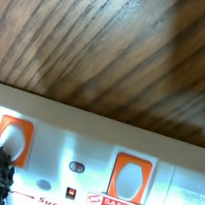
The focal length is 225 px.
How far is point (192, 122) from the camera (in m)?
0.106
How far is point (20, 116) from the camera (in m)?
0.098
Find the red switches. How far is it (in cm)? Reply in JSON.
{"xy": [128, 177], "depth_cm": 9.6}
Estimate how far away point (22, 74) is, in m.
0.111
